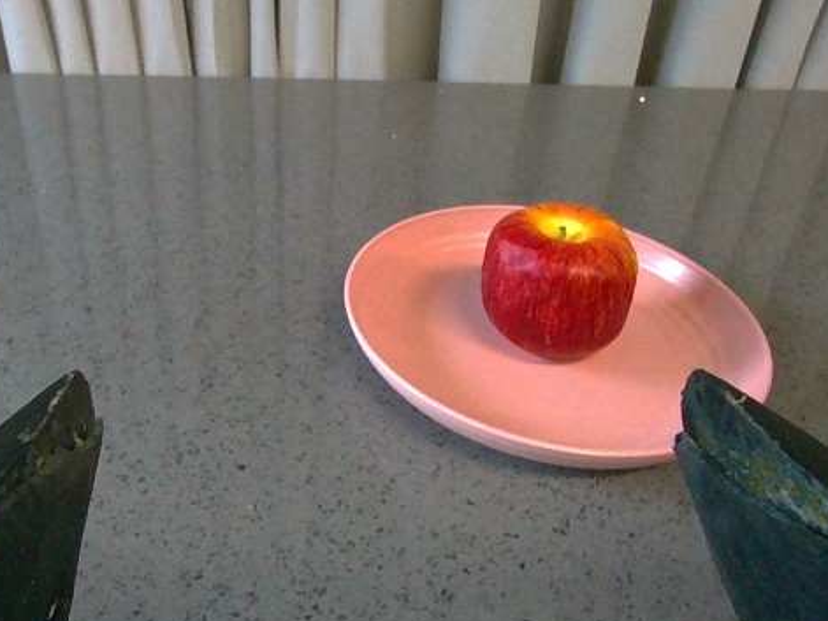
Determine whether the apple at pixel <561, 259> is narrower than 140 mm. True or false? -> true
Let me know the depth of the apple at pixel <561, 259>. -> roughly 304 mm
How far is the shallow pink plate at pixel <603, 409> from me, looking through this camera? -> roughly 314 mm
